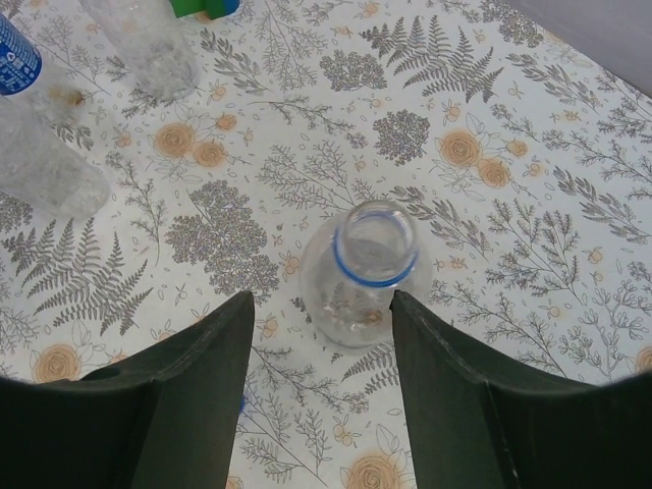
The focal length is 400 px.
- the deep blue wrap label at 21,61 L-R distance from jaws: 10.1 inches to the left.
- TCP approach offset of the deep blue wrap label at 21,61: 10.0 inches.
